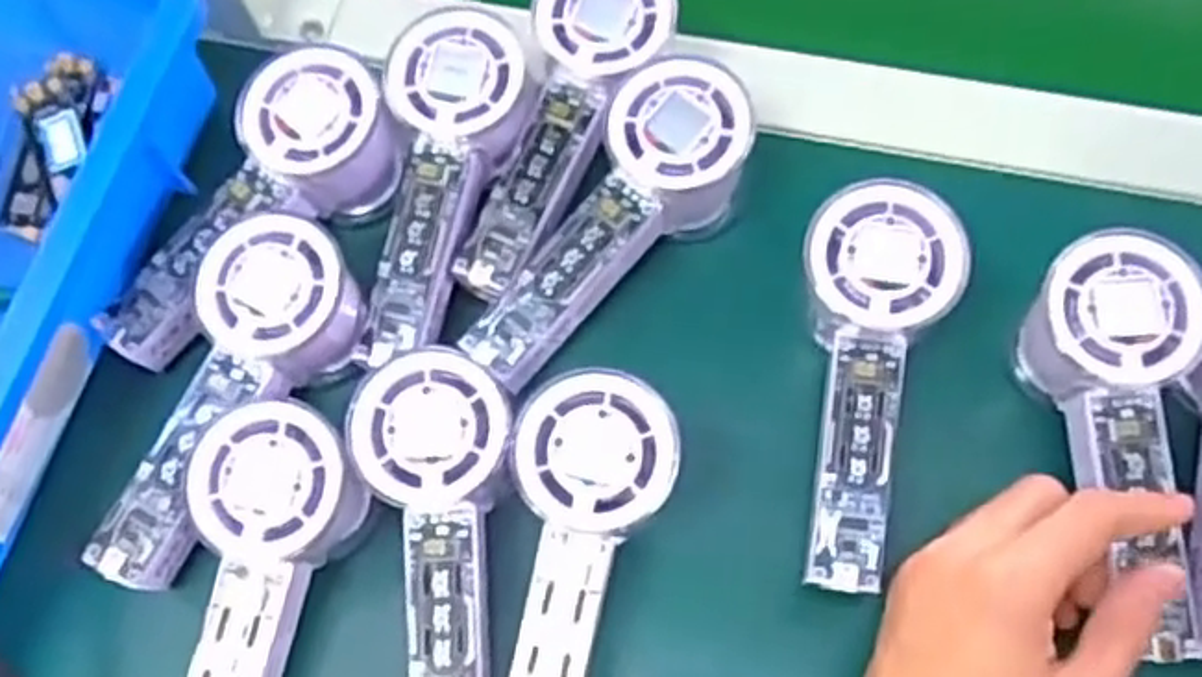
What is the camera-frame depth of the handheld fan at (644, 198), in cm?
46.1
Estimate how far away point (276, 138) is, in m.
0.440
